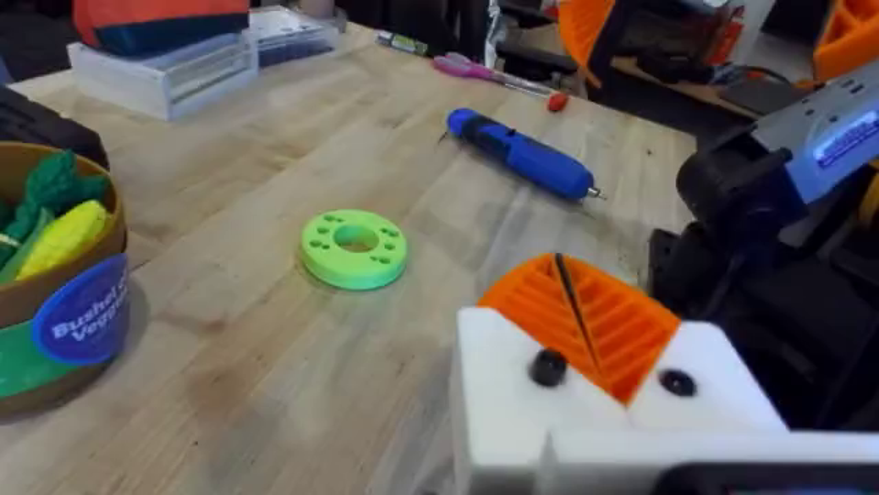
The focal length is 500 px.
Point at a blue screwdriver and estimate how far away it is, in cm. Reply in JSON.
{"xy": [522, 149], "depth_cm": 59.0}
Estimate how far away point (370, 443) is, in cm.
29.9
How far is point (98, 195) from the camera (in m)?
0.28
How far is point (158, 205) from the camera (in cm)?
43.1
